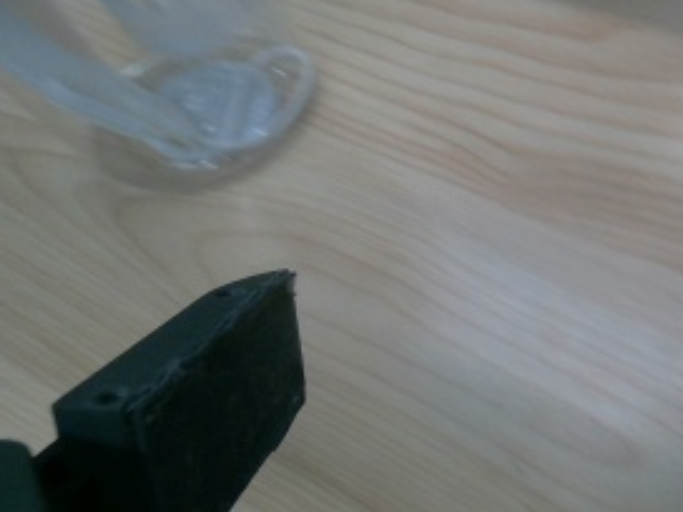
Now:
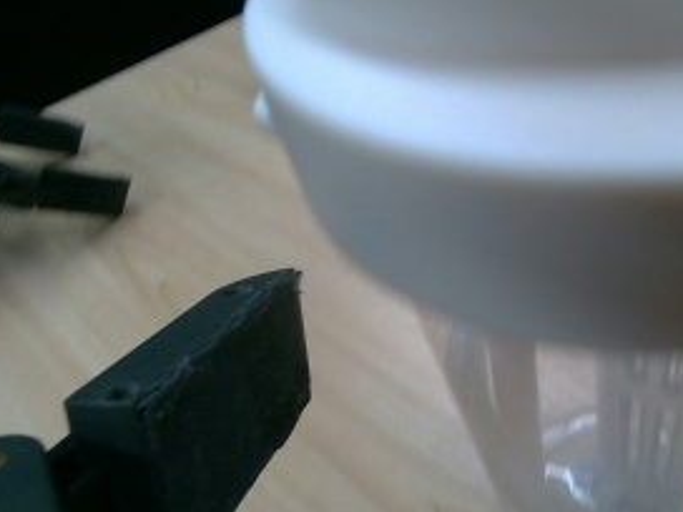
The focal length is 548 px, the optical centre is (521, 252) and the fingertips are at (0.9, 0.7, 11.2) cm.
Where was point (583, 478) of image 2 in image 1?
[199, 99]
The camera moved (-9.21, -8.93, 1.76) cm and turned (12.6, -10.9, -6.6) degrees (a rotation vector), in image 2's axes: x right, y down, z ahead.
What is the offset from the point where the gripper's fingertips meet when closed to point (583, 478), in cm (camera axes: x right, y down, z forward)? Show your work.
Match in image 1: (199, 99)
Lens distortion: small
Without the rotation = (199, 99) rotated by (-12.6, 10.9, 6.6) degrees = (346, 205)
Shift in y = 205 - 478 = -273 px
Pixels from centre = 205 - 252 = -47 px
Depth = (focal length · move down - pixels from centre · move ahead) / shift = (548 · (-8.93) - (-47) · 1.76) / (-273) = (-4893.64 - (-82.72)) / (-273) = -4810.92 / (-273) = 17.6 cm
Right of the camera = (x - centre x) · depth / focal length = (583 - 521) · 17.6 / 548 = 2.0 cm
Down from the camera = (y - centre y) · depth / focal length = (478 - 252) · 17.6 / 548 = 7.3 cm
From the fingertips = (right, down, depth) - fingertips = (2.0, 7.3, 17.6) - (0.9, 0.7, 11.2) = (1.1, 6.6, 6.4) cm
Would closing now pinch that exact spot? no
